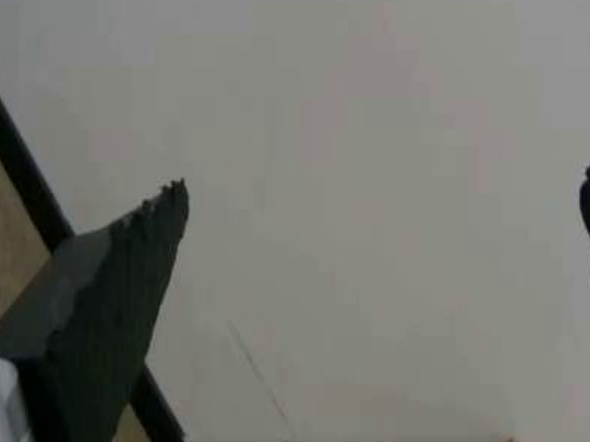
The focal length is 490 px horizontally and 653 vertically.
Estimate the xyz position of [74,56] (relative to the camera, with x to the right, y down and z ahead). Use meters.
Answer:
(-0.368, -0.209, 0.848)

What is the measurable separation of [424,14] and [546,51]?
16.1cm

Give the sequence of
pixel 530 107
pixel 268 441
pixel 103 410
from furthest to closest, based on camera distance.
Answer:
pixel 268 441
pixel 530 107
pixel 103 410

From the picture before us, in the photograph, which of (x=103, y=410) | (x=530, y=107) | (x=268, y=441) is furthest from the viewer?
(x=268, y=441)

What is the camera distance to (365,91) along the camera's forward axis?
65.9cm

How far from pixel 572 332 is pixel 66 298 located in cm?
61.8

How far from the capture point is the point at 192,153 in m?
0.764

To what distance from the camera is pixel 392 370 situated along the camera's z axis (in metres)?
0.654

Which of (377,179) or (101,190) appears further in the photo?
(101,190)

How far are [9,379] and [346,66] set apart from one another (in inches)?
24.78

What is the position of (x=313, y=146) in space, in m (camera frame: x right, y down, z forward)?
(0.028, -0.080, 0.689)

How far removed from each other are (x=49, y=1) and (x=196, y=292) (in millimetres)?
465

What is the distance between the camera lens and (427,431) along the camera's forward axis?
0.637 metres

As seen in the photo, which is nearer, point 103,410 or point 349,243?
point 103,410

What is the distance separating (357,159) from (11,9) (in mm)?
665

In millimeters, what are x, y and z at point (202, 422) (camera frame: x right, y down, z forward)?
(-139, 232, 771)

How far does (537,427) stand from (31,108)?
0.888 metres

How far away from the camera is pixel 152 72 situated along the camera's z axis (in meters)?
0.789

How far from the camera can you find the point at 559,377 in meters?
0.572

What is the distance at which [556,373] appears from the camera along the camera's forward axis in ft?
1.879

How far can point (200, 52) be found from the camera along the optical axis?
756mm

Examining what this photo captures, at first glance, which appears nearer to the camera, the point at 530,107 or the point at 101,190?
the point at 530,107

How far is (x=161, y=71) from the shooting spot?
78.3cm
